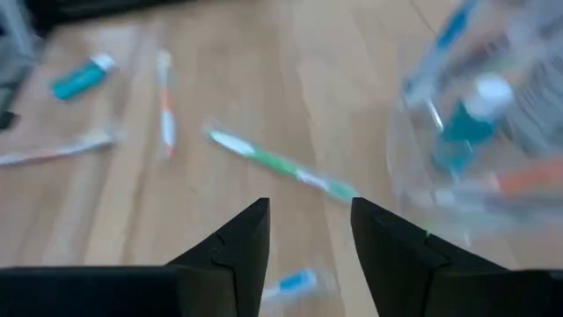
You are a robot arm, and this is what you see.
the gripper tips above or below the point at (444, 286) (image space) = Above
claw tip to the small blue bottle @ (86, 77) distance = 0.433 metres
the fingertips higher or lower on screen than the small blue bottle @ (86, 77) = Lower
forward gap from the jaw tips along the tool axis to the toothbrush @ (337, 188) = 0.151 metres
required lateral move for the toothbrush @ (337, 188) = Right
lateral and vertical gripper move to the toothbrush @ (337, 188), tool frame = Right by 0.041 metres; down by 0.065 metres
